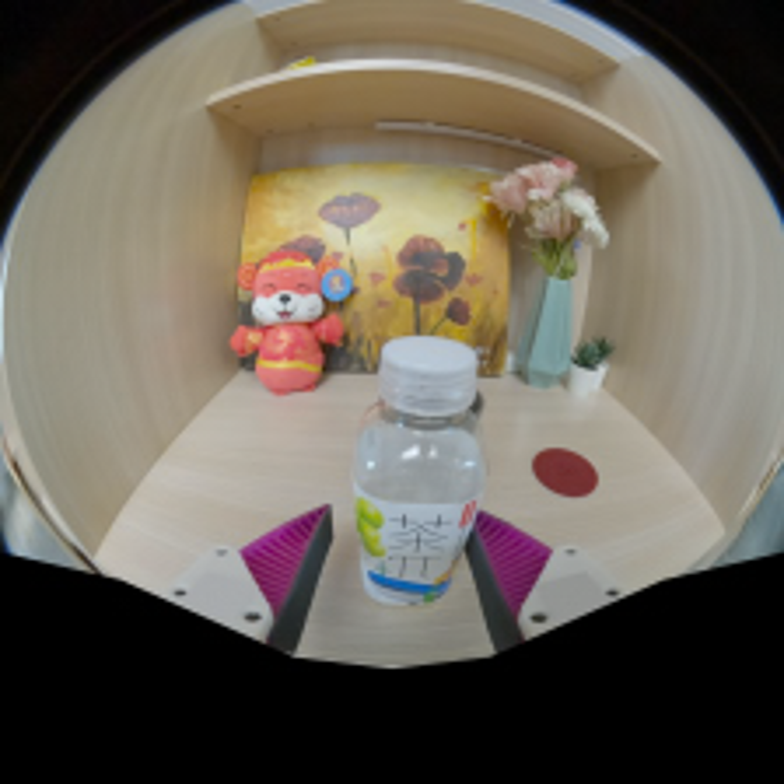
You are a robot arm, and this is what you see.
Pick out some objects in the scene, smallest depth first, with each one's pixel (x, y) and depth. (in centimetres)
- red round coaster: [561, 470]; 31.6 cm
- pink flower bouquet: [558, 215]; 37.8 cm
- red plush toy: [288, 306]; 40.6 cm
- teal vase: [544, 348]; 48.2 cm
- small potted plant: [589, 369]; 48.2 cm
- yellow flower painting: [421, 246]; 48.7 cm

